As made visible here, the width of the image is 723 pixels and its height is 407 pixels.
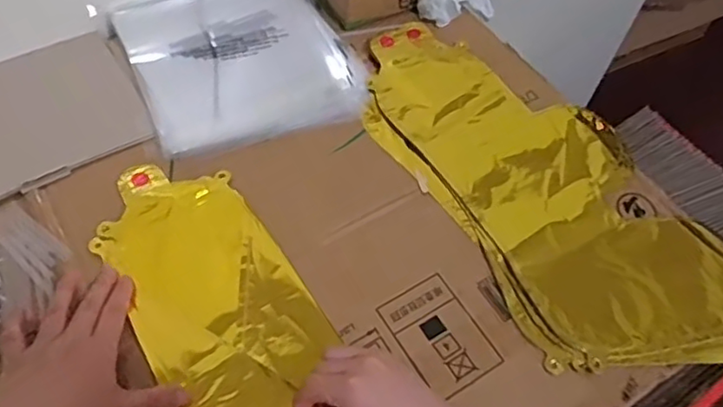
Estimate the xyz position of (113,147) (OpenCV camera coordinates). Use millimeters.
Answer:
(-234, -53, 597)

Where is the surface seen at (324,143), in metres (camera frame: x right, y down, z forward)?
(-0.037, -0.059, 0.622)

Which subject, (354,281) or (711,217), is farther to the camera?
(711,217)

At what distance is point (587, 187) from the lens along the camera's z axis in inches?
24.31

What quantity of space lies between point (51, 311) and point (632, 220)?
51.4 centimetres

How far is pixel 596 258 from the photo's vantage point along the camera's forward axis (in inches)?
22.48

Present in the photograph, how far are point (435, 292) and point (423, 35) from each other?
31.1 cm

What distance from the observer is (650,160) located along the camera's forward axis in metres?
1.02

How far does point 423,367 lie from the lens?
514 mm

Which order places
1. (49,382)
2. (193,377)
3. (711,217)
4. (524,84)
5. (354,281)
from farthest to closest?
(711,217) > (524,84) > (354,281) > (193,377) > (49,382)

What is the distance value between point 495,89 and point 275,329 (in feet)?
1.12

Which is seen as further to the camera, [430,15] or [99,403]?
[430,15]

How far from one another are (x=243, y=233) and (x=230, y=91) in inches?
7.16

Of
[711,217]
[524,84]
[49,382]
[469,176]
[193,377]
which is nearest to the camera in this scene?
[49,382]

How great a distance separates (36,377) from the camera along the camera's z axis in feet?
1.41

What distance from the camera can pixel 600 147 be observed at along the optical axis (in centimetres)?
65.1

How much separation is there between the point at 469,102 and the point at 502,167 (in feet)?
0.29

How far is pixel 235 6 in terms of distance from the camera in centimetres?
71.3

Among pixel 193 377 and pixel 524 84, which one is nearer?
pixel 193 377

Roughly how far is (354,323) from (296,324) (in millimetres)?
47

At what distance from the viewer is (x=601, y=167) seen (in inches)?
25.00

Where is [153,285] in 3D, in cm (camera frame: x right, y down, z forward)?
(-17.1, 6.7, 52.3)

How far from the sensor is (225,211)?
0.56m
